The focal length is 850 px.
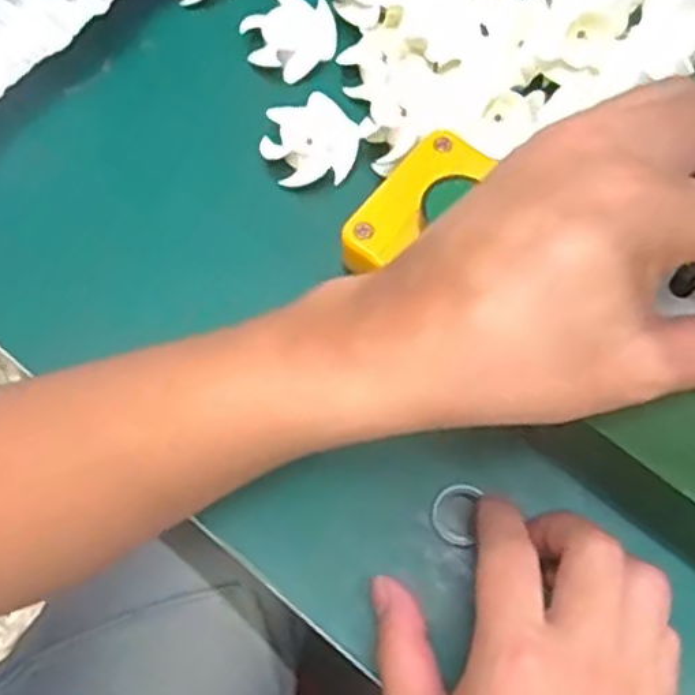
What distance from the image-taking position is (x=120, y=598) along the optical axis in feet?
1.650

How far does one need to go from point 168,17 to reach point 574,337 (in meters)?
0.300

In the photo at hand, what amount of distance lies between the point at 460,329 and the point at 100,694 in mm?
369

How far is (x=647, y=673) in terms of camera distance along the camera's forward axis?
282 millimetres

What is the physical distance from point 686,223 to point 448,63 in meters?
0.209

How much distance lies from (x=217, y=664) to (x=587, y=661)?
293 millimetres

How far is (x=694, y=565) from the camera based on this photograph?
1.102ft

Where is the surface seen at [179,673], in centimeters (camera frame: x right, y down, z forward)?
(-9.7, 18.9, 49.8)

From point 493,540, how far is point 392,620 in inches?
1.89

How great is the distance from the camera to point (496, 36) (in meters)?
0.396

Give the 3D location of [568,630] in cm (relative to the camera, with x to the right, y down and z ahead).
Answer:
(7.2, 9.2, 27.6)

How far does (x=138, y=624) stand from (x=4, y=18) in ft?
1.090

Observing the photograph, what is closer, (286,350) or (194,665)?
(286,350)

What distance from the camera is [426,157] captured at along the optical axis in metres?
0.342

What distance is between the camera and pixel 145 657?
49.4cm

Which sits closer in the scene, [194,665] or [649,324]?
[649,324]

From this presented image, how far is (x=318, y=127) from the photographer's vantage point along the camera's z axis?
39.4 cm

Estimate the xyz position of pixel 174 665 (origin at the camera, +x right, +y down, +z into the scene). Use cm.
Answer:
(-10.0, 18.4, 49.7)

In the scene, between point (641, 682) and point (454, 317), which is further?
point (641, 682)

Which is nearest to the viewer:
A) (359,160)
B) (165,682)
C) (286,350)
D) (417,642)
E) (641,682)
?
(286,350)

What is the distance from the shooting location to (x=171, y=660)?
498 mm

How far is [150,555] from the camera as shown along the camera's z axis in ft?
1.675

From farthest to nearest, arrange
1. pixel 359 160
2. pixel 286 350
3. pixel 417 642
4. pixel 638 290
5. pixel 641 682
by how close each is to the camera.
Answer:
pixel 359 160 > pixel 417 642 > pixel 641 682 > pixel 286 350 > pixel 638 290
